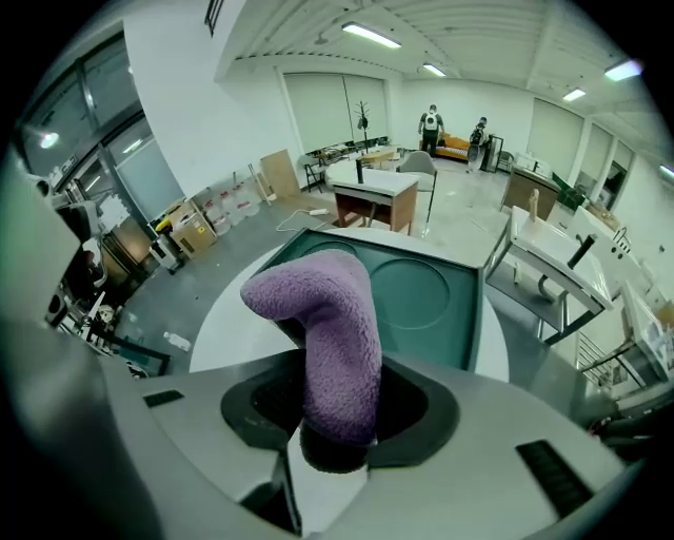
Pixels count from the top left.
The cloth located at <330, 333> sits 7.8 centimeters from the camera.
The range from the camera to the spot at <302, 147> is 283.4 centimeters.
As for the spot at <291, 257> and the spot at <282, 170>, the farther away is the spot at <282, 170>.
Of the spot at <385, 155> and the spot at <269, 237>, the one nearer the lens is the spot at <269, 237>.
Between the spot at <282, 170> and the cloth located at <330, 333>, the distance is 352.6 centimeters.
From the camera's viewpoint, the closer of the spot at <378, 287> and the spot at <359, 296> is the spot at <359, 296>.
